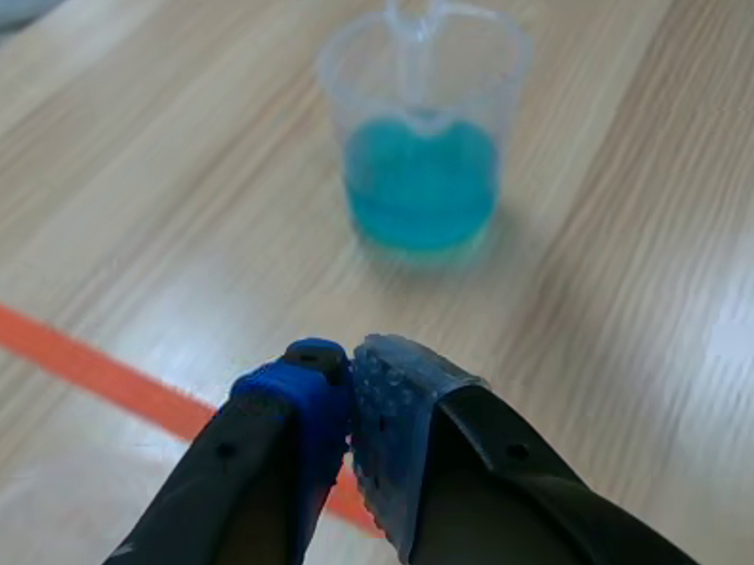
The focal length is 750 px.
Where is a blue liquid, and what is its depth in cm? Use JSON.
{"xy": [422, 191], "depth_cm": 33.8}
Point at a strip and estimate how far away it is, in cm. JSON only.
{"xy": [75, 361], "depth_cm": 34.8}
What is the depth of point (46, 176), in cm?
43.2
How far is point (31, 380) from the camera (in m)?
0.34
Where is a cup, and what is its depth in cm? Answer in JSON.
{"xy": [422, 86], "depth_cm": 38.2}
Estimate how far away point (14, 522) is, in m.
0.30
